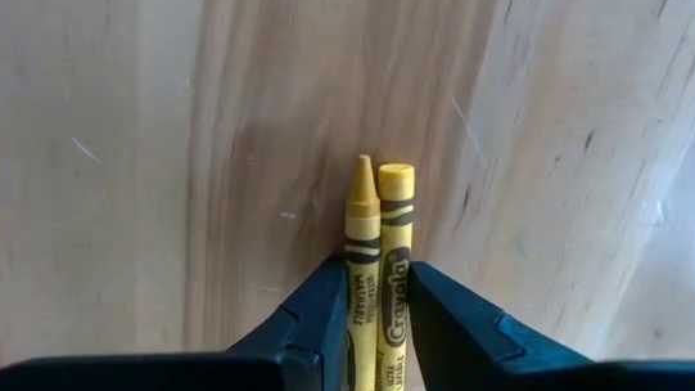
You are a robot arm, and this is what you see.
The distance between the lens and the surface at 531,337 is 2.6 inches.
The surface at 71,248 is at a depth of 3.9 inches.
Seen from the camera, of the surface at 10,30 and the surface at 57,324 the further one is the surface at 57,324.
